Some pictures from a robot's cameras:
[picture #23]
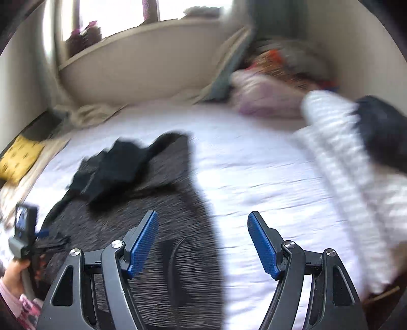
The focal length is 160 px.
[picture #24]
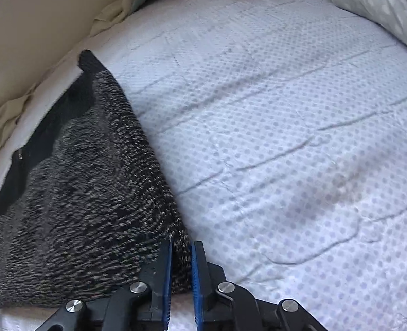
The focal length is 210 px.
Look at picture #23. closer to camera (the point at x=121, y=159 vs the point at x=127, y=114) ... point at x=121, y=159
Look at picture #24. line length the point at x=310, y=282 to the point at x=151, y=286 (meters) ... 0.090
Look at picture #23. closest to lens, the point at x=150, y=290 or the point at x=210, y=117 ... point at x=150, y=290
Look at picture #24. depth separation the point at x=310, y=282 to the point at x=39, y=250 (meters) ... 0.051
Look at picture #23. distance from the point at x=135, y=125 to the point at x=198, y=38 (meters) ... 0.627
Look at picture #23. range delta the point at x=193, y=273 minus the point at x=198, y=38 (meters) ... -0.440
